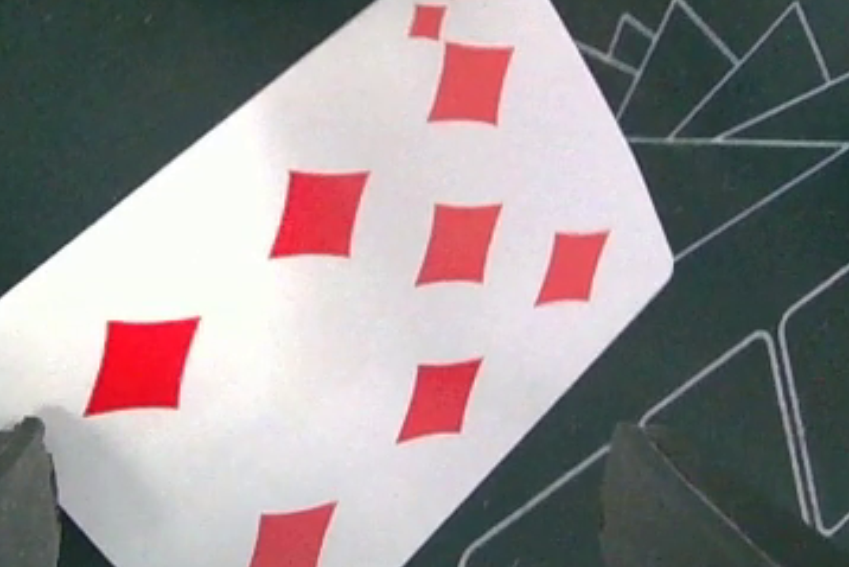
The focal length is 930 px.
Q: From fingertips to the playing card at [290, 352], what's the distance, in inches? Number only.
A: 0.7
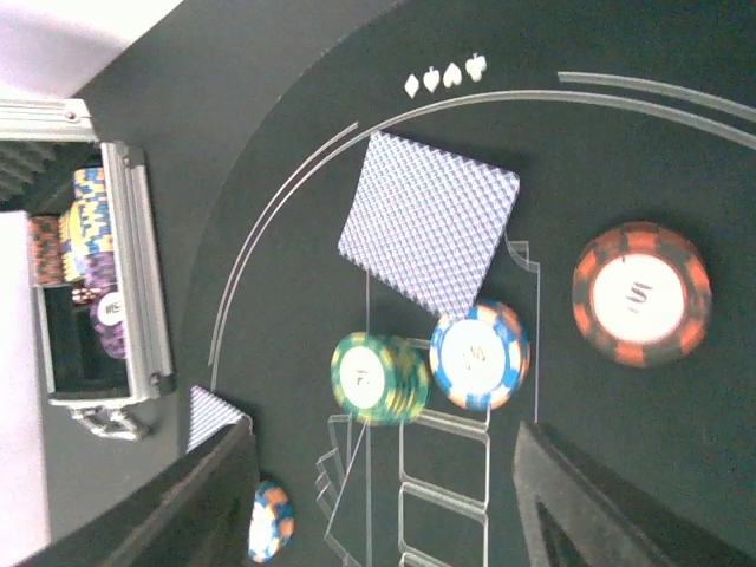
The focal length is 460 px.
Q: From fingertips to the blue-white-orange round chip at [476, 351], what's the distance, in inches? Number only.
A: 3.8
